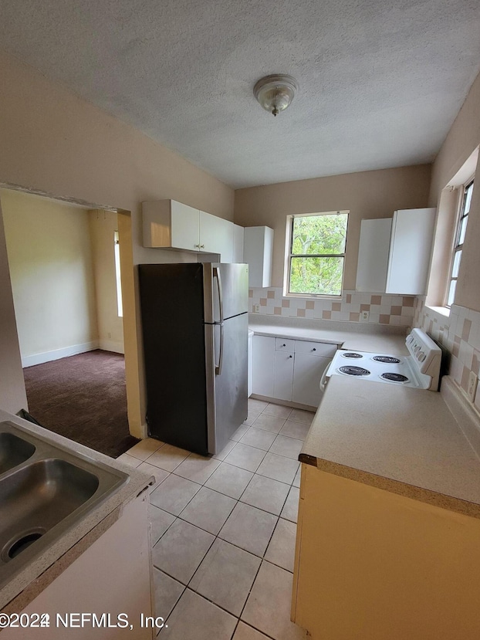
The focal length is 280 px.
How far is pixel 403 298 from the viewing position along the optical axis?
9.17 feet

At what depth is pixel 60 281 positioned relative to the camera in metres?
4.58

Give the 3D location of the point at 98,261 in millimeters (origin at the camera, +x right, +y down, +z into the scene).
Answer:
(-2534, -1047, 4940)

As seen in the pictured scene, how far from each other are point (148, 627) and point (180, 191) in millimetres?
2829

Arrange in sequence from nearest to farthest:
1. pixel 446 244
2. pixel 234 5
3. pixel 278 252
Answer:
pixel 234 5 → pixel 446 244 → pixel 278 252

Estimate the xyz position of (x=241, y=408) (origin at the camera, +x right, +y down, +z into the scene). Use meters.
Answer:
(0.01, 0.84, 2.58)

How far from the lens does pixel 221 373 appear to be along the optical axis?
217 cm

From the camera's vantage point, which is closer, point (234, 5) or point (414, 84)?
point (234, 5)

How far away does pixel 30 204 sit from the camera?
4.09m

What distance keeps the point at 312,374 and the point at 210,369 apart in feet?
4.00

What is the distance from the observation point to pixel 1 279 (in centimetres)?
141

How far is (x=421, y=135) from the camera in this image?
206 cm

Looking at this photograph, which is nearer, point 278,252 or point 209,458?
point 209,458

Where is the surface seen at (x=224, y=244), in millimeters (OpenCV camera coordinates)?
(-165, -790, 2886)

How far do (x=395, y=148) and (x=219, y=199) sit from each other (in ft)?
5.87

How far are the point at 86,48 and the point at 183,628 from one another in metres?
2.66

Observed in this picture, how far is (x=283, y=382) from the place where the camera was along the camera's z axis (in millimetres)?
2956

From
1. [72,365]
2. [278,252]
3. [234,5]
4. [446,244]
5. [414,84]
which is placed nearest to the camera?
[234,5]

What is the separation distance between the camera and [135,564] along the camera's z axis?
0.86 m

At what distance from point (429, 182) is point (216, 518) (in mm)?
3284

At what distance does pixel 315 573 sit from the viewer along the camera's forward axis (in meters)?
1.03

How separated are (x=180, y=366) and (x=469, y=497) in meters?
1.78

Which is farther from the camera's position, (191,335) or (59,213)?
(59,213)
